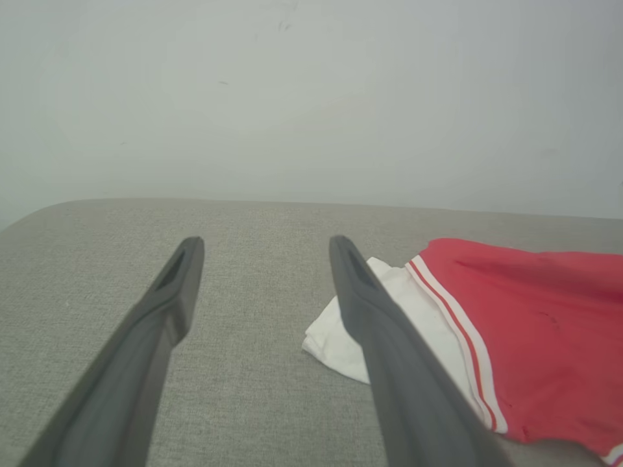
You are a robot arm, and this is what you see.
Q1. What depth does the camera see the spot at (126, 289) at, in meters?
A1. 0.283 meters

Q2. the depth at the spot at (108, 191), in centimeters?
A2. 64.2 centimeters

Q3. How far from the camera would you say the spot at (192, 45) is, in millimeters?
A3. 522 millimeters

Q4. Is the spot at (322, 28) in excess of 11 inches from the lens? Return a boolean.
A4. true

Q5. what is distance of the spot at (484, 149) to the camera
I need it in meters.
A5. 0.653 meters

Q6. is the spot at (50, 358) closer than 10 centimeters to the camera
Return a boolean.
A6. false

